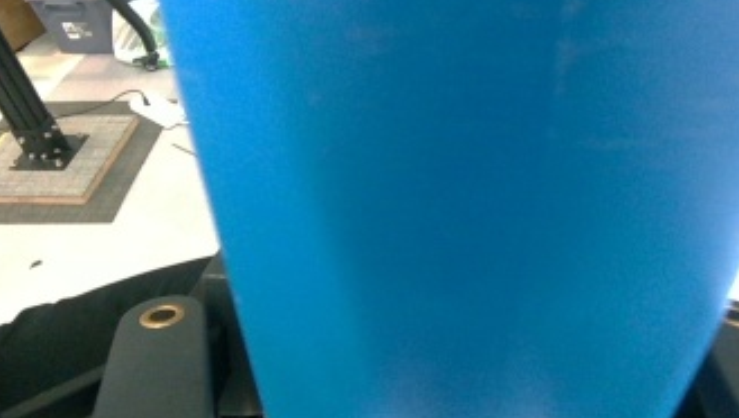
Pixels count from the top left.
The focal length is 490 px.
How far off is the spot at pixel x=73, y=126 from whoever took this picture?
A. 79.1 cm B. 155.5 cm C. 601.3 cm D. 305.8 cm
B. 155.5 cm
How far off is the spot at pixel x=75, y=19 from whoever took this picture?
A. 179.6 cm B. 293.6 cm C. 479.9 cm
A. 179.6 cm
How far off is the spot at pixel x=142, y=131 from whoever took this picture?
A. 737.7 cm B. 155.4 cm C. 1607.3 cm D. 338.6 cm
B. 155.4 cm
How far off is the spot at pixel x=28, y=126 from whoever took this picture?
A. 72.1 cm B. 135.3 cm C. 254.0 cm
B. 135.3 cm
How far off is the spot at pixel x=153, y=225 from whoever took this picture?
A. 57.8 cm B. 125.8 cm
B. 125.8 cm
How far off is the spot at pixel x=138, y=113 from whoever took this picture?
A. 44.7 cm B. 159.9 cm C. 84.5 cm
B. 159.9 cm
